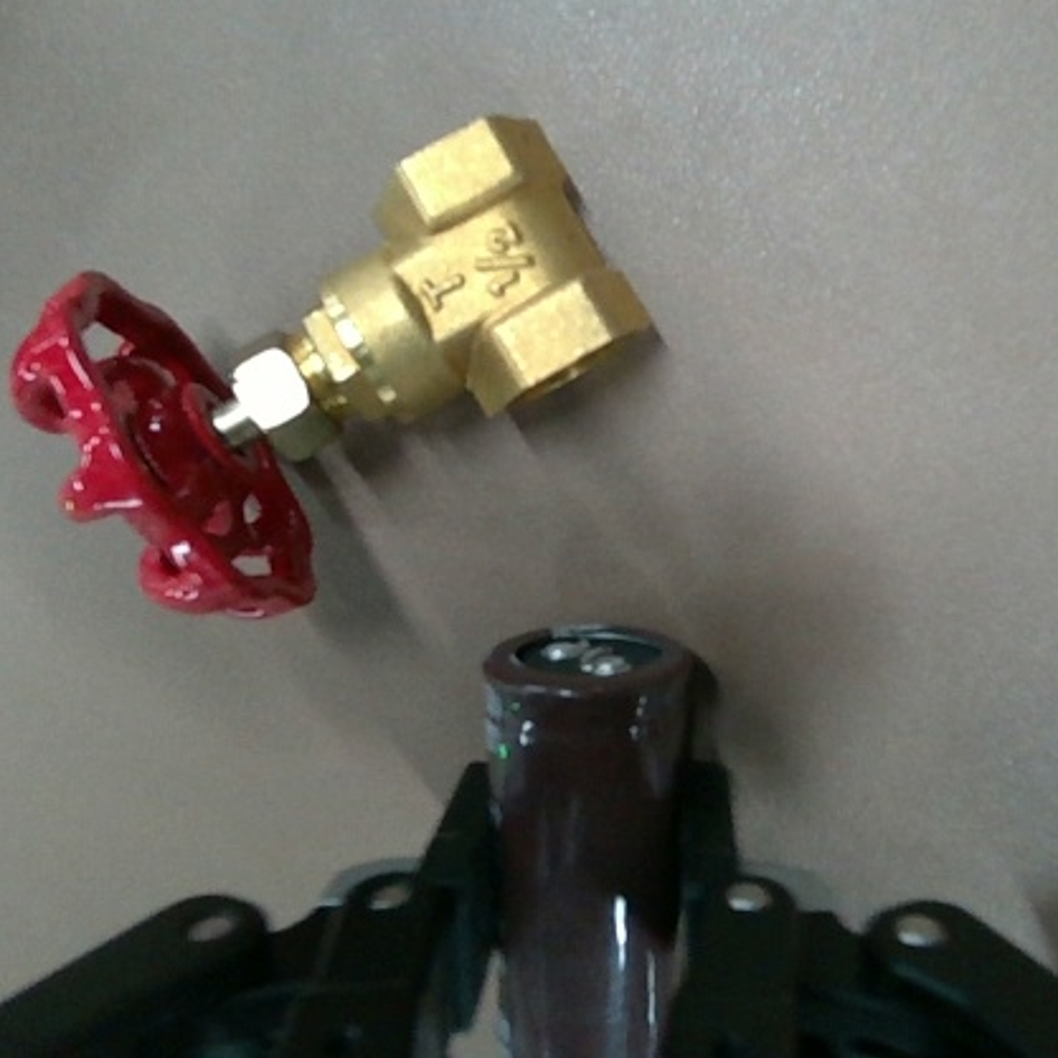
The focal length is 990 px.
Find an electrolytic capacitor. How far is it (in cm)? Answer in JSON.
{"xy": [584, 805], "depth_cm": 12.9}
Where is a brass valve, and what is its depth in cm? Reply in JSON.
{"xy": [483, 285], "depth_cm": 12.7}
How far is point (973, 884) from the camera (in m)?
0.155
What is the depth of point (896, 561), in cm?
14.9
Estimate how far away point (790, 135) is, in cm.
14.3
